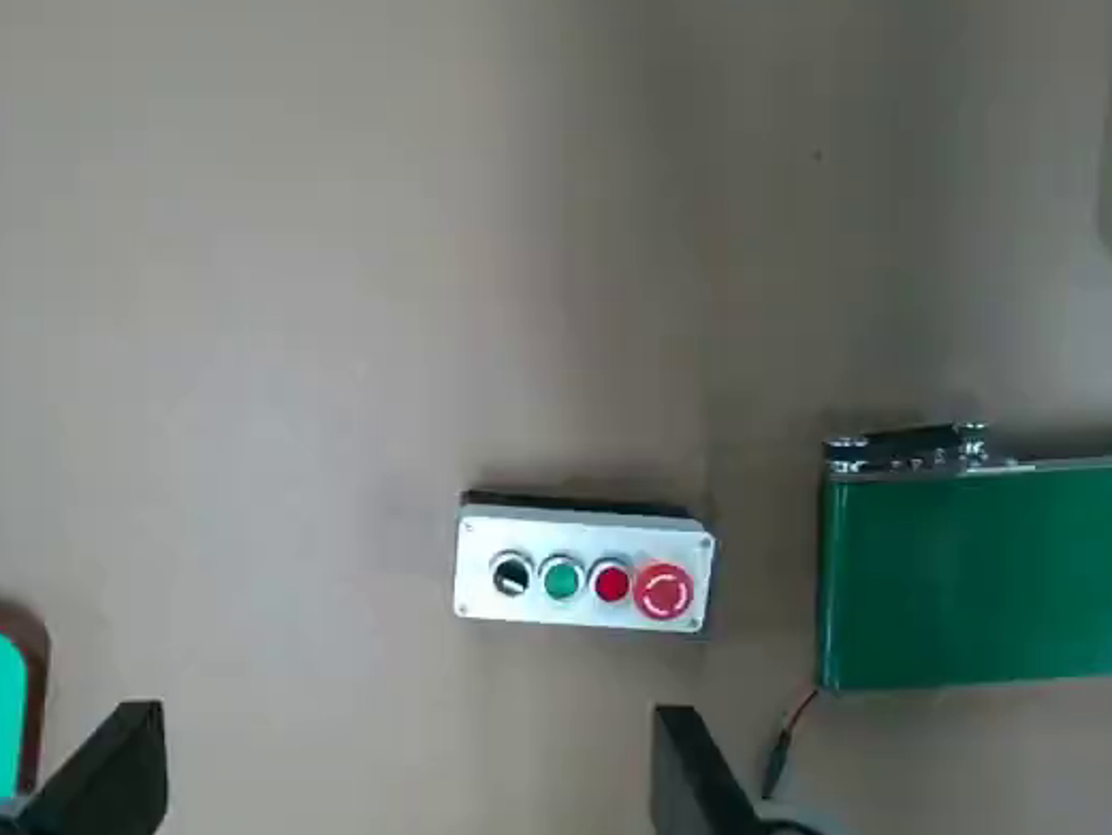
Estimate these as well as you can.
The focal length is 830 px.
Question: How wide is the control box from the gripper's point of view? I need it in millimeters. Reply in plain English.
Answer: From the image, the width of the control box is estimated at 80 mm.

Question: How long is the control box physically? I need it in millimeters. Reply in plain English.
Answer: In real life, the control box is about 171 mm long.

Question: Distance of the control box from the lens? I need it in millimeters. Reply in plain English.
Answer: Measured from the camera, the control box is 549 mm away.

